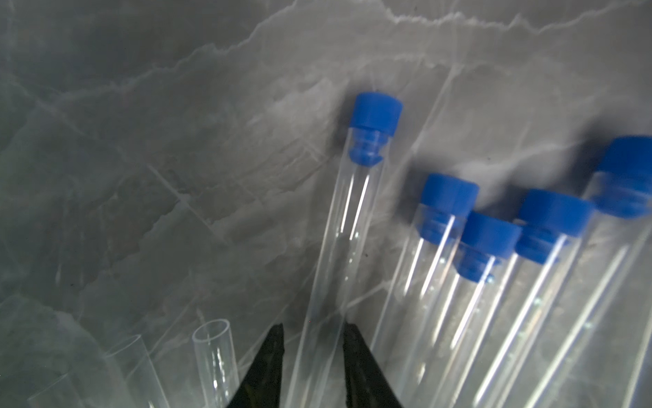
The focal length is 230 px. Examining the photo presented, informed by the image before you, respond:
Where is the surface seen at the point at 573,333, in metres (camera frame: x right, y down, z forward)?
(0.086, 0.042, 0.083)

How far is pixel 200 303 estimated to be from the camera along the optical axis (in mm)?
106

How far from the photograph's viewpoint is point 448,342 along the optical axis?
0.090m

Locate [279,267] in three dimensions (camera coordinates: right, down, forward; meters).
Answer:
(-0.020, 0.025, 0.098)

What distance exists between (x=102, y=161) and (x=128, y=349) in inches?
3.51

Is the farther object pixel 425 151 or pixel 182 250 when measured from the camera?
pixel 182 250

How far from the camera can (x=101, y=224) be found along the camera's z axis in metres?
0.110

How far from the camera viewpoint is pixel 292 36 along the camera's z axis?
8.5 cm

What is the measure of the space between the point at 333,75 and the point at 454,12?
43 millimetres

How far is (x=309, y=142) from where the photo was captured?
0.089 m

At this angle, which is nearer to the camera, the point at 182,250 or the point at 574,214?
the point at 574,214

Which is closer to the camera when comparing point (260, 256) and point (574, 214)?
point (574, 214)

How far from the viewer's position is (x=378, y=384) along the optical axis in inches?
2.68

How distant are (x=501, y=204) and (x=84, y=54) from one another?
0.180 metres

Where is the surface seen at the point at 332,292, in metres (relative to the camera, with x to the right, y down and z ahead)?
(0.002, 0.034, 0.095)

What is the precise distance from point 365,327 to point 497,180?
0.070 metres

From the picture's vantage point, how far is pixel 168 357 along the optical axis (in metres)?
0.113

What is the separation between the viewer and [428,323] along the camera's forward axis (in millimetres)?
90

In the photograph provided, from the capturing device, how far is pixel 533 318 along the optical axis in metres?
0.084

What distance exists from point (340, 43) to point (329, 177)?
0.148 feet

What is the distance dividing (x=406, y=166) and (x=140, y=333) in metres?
0.145
